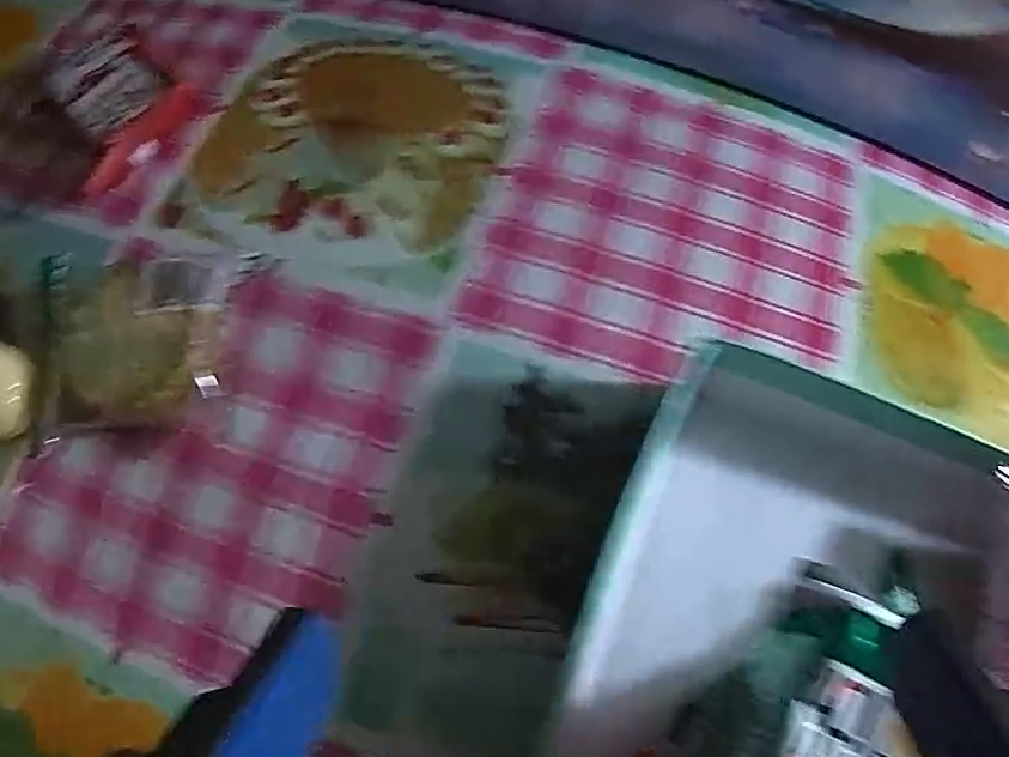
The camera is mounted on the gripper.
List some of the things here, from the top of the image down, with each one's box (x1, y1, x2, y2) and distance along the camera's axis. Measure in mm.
- floral painting: [157, 28, 536, 295]; 235 mm
- red snack wrapper: [43, 29, 203, 198]; 203 mm
- clear plastic snack packet: [41, 255, 257, 438]; 178 mm

